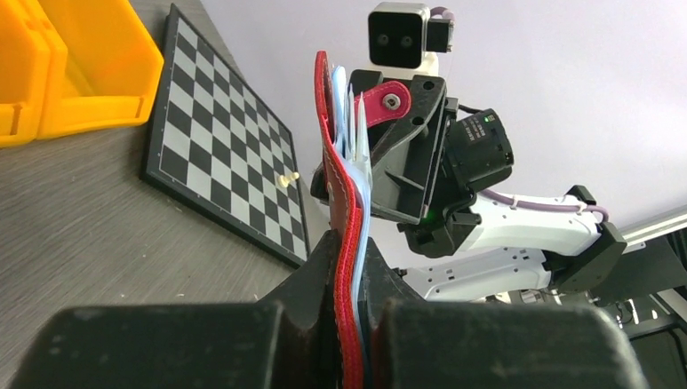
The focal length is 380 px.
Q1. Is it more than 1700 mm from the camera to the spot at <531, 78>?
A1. Nope.

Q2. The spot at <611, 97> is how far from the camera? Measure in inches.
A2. Close to 28.0 in.

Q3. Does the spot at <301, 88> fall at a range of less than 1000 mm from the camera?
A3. Yep.

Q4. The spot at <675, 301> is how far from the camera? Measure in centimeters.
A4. 401.1 cm from the camera.

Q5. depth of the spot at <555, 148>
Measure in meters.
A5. Estimated at 0.757 m.

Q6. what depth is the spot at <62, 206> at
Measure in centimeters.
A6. About 29.8 cm from the camera.

